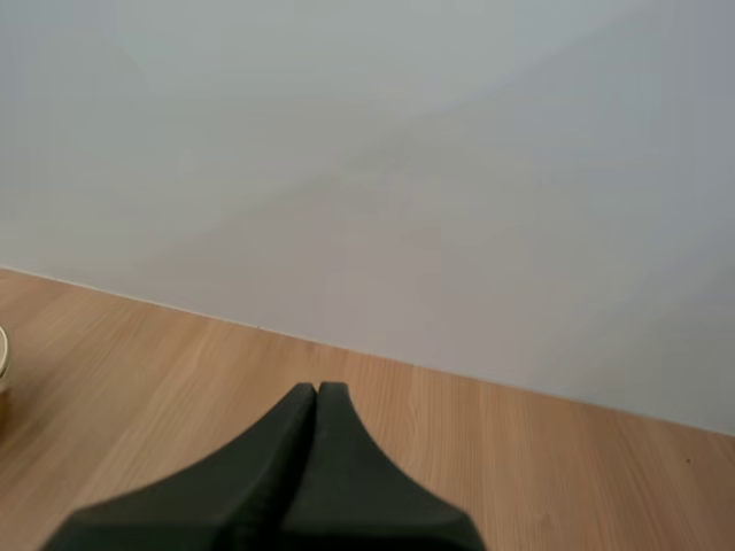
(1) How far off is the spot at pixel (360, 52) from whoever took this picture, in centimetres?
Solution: Approximately 36.7 centimetres.
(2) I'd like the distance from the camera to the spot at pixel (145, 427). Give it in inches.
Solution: Approximately 17.0 inches.
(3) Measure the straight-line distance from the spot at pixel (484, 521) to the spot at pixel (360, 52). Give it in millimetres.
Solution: Approximately 428 millimetres.
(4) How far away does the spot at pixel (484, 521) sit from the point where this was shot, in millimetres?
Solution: Approximately 405 millimetres.
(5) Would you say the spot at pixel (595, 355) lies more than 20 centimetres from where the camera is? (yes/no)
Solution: Yes.
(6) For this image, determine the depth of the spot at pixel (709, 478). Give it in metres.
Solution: Approximately 0.480 metres.
